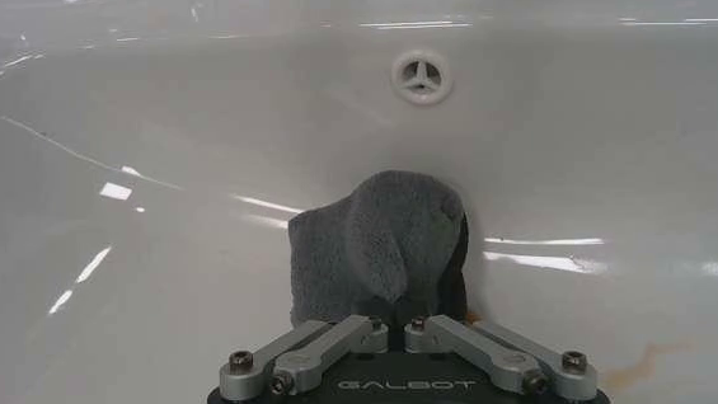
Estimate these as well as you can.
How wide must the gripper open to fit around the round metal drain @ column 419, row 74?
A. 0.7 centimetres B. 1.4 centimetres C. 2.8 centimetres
C
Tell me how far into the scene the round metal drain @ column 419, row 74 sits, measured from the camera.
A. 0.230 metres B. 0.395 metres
A
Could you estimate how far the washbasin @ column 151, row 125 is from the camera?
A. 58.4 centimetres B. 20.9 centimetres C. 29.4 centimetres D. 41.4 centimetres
C
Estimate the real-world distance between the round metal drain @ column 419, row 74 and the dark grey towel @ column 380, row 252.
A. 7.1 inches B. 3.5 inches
B
